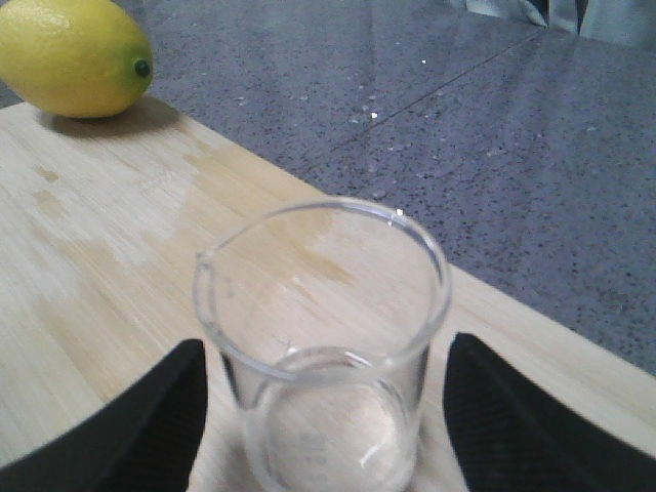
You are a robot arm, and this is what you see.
**Depth to the lemon, please. Use cm. No need to be exact.**
Close to 23 centimeters.

**wrist camera vertical offset from the tool axis to the lemon
Use cm. No need to be exact.**
Around 7 centimeters up, I think.

**Sideways adjustment for the lemon? Use cm. No need to be exact.**
Something like 11 centimeters left.

